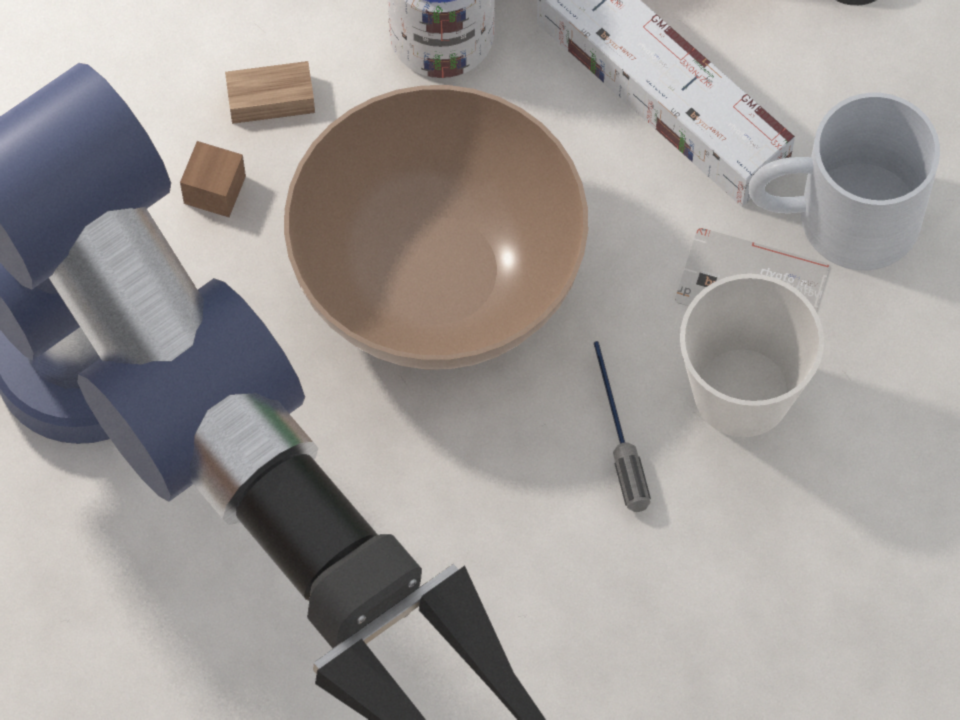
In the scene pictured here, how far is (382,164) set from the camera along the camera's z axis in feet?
6.928

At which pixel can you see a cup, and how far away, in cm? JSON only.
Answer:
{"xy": [749, 351], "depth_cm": 208.6}

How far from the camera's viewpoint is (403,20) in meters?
2.109

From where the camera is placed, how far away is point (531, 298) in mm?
2085

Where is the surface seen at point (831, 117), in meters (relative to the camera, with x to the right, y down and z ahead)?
(0.213, -0.147, 2.054)

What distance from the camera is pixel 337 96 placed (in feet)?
7.090

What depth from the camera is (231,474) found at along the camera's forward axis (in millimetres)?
1784

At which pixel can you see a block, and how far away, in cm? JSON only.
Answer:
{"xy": [213, 179], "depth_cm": 210.4}

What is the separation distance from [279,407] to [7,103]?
442mm

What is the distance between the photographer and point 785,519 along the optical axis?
2.047 m

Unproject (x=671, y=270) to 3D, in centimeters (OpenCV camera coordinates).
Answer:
(11.9, -5.6, 211.3)

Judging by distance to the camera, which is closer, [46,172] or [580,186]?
[46,172]

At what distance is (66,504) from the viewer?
2.051 metres

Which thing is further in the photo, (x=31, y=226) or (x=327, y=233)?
(x=327, y=233)

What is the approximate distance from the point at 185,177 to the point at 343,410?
177mm

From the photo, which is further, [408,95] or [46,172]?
[408,95]

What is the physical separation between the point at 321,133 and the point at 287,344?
0.133 meters

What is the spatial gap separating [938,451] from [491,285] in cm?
29.3

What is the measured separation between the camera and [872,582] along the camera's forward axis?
203.1cm
